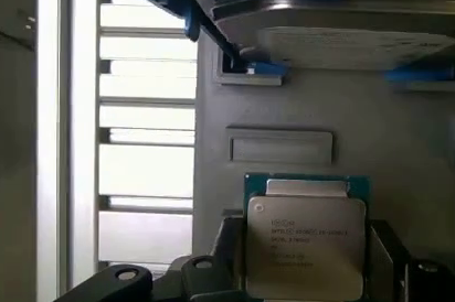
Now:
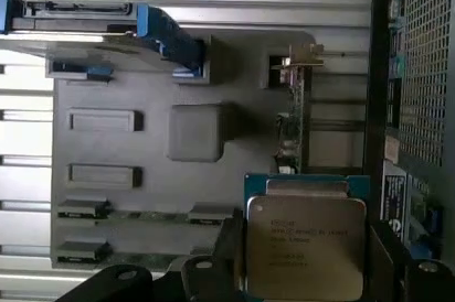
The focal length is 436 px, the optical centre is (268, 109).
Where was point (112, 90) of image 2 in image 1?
[287, 101]
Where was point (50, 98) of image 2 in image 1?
[191, 111]
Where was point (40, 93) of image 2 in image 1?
[174, 102]
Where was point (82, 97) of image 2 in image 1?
[243, 110]
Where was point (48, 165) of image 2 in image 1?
[183, 211]
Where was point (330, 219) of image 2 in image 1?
moved
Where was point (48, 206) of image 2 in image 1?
hidden
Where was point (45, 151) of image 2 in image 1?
[181, 190]
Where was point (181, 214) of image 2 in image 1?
hidden
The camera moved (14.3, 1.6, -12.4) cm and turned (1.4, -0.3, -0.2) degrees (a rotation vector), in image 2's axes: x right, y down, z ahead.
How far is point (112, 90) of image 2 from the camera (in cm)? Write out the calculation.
Same point in image 1: (287, 101)
Lens distortion: small
Without the rotation = (287, 101) rotated by (-1.4, 0.3, 0.2) degrees = (289, 112)
Parallax in x = 289 − 112 = 177 px
Pixels from centre = 289 − 268 = 21 px
Depth = (focal length × move right − pixels from centre × move ahead) ÷ parallax = (436 × 14.3 − 21 × (-12.4)) ÷ 177 = (6234.8 − (-260.4)) ÷ 177 = 6495.2 ÷ 177 = 36.7 cm
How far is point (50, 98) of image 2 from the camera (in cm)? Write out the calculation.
Same point in image 1: (191, 111)
Lens distortion: small
Without the rotation = (191, 111) rotated by (-1.4, 0.3, 0.2) degrees = (193, 121)
Parallax in x = 193 − 50 = 143 px
Pixels from centre = 193 − 268 = -75 px
Depth = (focal length × move right − pixels from centre × move ahead) ÷ parallax = (436 × 14.3 − (-75) × (-12.4)) ÷ 143 = (6234.8 − 930) ÷ 143 = 5304.8 ÷ 143 = 37.1 cm
